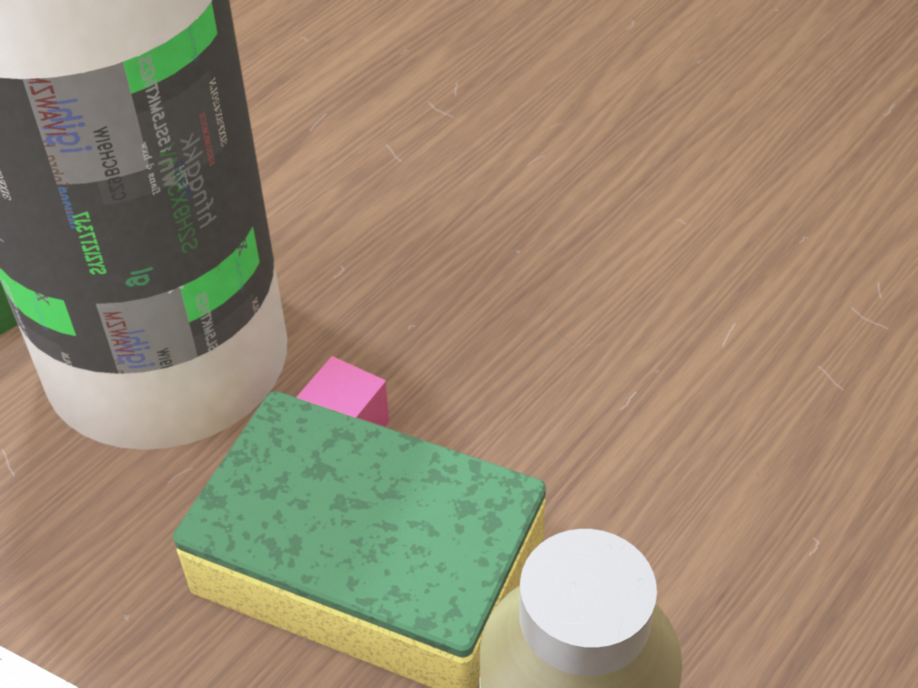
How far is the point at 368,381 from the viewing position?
1.430 feet

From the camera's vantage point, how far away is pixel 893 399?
0.455 m

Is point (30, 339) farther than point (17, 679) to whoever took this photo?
Yes

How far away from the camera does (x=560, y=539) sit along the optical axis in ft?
0.974

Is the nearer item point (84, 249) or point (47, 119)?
point (47, 119)

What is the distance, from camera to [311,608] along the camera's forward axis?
0.379m

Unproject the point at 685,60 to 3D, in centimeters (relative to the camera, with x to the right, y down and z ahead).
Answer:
(10.1, -12.7, 58.6)

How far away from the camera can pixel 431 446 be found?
0.405 m

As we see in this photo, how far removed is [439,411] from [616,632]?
183mm

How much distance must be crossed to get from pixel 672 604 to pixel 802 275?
155mm

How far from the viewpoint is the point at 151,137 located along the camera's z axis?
354mm

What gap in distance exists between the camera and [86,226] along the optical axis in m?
0.368

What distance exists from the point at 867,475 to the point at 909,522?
21 millimetres

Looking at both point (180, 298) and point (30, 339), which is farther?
point (30, 339)

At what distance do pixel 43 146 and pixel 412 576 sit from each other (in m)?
0.156

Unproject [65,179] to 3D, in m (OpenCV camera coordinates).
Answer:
(-0.107, -0.045, 0.355)

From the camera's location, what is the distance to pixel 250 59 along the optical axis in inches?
23.31

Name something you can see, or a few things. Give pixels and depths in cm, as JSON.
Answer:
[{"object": "sponge", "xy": [362, 539], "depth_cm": 38.3}]
